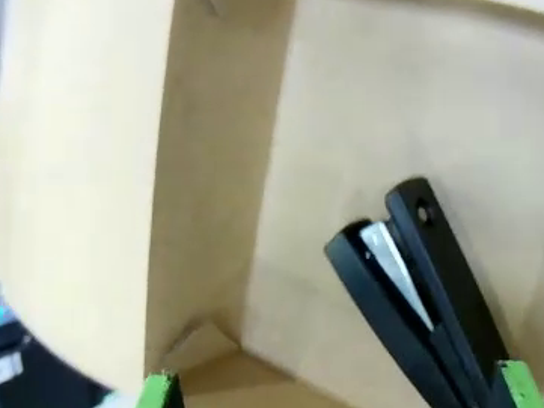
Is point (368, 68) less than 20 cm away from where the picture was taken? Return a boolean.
False

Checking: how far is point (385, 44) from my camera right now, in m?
Somewhere near 0.258 m.

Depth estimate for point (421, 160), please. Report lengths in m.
It's roughly 0.257 m from the lens.

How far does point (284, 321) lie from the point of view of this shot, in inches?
I'd say 12.6 in.

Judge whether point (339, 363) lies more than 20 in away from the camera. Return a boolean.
False

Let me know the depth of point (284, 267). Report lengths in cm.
Looks like 31.5 cm.

